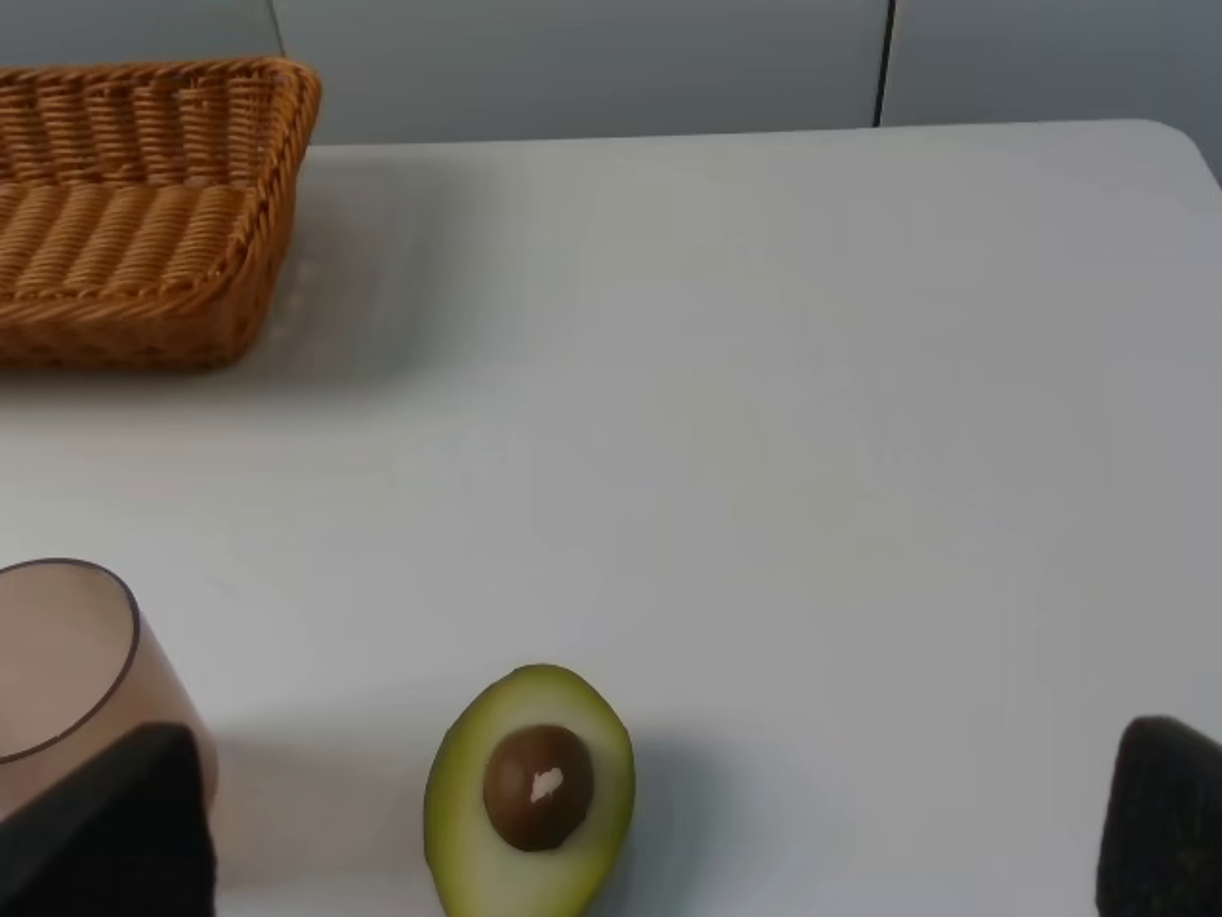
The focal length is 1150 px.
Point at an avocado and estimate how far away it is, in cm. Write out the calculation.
Pixel: (531, 778)
Edges: (426, 790), (632, 790)
Apparent span = 632 − 426 = 206 px
True span ≈ 6.5 cm
Distance from the camera = focal length × true span / apparent span = 1150 × 6.5 / 206 = 36.3 cm
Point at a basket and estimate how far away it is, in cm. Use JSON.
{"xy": [149, 172], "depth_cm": 62.0}
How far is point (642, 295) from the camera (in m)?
0.565
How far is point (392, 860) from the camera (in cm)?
38.3
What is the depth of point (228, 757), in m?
0.410
